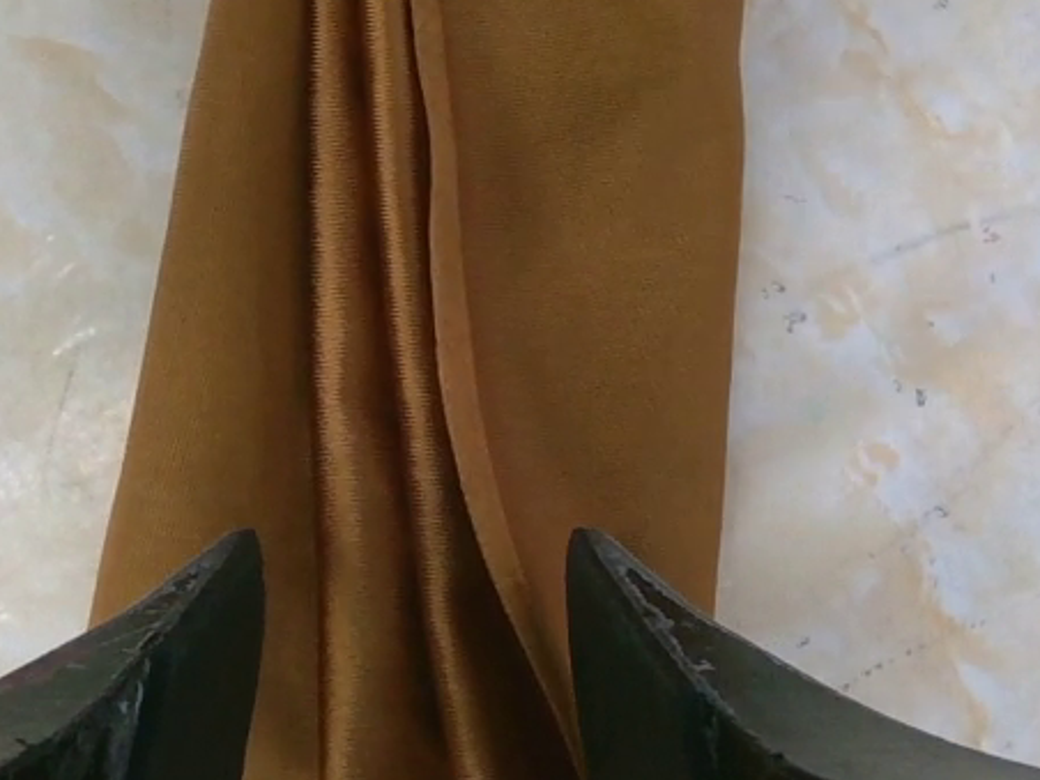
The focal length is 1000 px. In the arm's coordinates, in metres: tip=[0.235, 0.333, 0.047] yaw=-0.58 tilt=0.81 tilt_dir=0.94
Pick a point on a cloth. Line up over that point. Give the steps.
Cloth: at (479, 201)
Spot straight below the gripper: (411, 540)
Error right in the picture ≈ 0.011 m
Error up in the picture ≈ 0.054 m
Picture right, in the arm's axes = (cos(yaw), sin(yaw)) = (cos(-0.58), sin(-0.58)) = (0.836, -0.548)
Picture up, in the arm's axes = (-sin(yaw), cos(yaw)) = (0.548, 0.836)
Move = error right × picture right + error up × picture up = 0.011 × (0.836, -0.548) + 0.054 × (0.548, 0.836) = (0.039, 0.039) m
Goal = tip + move = (0.235, 0.333) + (0.039, 0.039) = (0.274, 0.372) m
Distance to move = √(0.039² + 0.039²) = 0.055 m
Lined up to begin with (within 0.02 m)? 0.055 ≥ 0.02, so no
